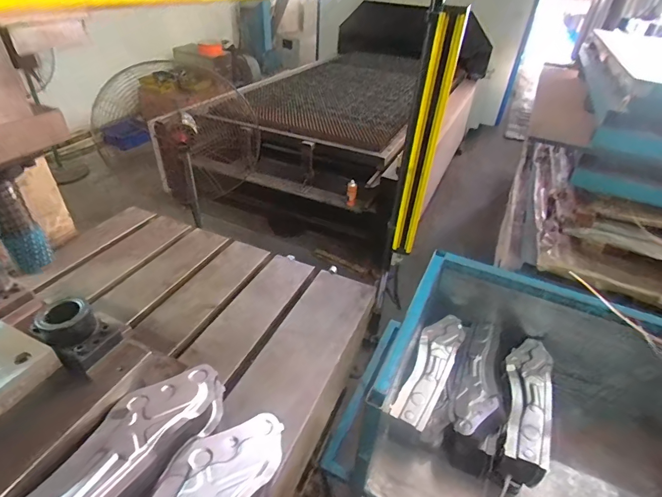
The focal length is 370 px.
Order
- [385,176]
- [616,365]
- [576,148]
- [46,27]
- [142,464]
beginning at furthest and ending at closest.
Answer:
1. [385,176]
2. [576,148]
3. [616,365]
4. [142,464]
5. [46,27]

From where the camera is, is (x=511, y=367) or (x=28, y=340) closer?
(x=28, y=340)

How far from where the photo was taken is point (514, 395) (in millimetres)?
1071

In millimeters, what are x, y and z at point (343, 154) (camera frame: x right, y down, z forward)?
(99, -728, 2882)

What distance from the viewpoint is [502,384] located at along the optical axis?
1107mm

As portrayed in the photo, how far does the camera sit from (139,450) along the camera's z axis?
514 mm

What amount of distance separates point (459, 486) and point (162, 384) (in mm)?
842

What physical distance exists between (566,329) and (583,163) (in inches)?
31.44

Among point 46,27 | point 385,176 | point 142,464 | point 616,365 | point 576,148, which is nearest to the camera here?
point 46,27

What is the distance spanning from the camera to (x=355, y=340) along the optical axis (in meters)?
0.932

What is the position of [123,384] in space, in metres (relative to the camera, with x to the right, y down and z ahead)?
(-0.334, 0.218, 0.601)

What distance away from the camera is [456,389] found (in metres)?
1.112

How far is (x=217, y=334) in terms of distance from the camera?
33.70 inches

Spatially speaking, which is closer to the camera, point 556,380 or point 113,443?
point 113,443

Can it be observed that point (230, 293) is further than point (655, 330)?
No

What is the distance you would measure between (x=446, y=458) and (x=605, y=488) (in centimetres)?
44.2

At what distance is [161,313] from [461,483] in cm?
91.7

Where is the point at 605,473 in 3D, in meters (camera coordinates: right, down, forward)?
(0.786, 0.642, 1.066)

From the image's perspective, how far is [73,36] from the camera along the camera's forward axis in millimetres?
385

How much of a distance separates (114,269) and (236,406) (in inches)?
21.24

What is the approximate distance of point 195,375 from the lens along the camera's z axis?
0.650 m

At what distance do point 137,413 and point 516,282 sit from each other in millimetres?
1058

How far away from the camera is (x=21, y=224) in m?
0.480
